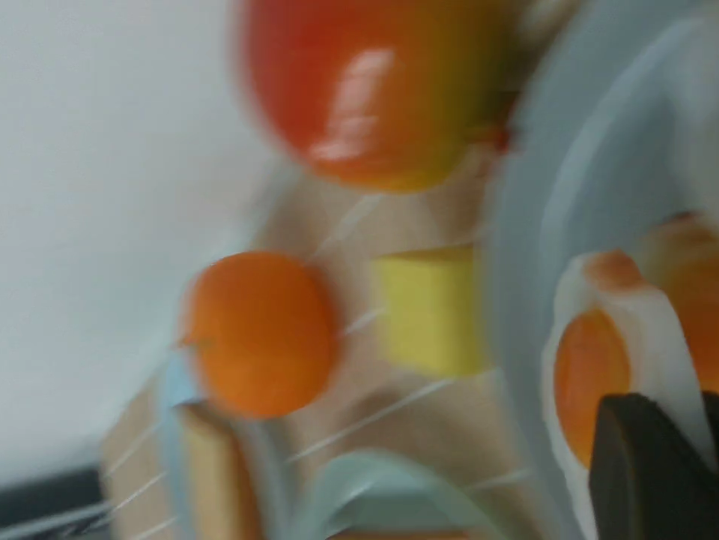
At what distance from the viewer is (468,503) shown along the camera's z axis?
0.232 m

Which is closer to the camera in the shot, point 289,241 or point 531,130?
point 531,130

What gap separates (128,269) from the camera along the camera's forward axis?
38.8 centimetres

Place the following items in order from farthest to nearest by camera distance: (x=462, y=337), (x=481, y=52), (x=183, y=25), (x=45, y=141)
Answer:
(x=45, y=141) > (x=183, y=25) > (x=462, y=337) > (x=481, y=52)

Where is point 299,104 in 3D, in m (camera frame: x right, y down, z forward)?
(-0.015, -0.042, 0.174)

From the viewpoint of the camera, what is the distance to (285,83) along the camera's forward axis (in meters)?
0.173

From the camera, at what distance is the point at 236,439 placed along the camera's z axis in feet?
1.238

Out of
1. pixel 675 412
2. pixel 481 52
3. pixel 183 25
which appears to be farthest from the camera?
pixel 183 25

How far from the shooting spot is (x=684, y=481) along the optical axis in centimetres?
8.1

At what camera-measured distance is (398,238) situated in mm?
263

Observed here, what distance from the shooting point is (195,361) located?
0.997ft

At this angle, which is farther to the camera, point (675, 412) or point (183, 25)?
point (183, 25)

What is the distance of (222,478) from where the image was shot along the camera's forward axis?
387 millimetres

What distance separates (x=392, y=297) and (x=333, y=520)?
16.2cm

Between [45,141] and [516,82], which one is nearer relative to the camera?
[516,82]

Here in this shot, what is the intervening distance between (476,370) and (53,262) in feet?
0.793

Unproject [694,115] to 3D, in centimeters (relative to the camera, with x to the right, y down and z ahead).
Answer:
(7.1, -3.3, 14.3)

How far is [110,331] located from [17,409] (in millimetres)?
184

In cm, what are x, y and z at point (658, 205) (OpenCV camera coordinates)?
(7.2, -1.5, 16.0)

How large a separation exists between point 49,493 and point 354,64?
111.6 cm

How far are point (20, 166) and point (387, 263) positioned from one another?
152mm

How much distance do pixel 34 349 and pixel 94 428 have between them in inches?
12.83

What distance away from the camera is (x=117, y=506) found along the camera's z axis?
74.6 centimetres
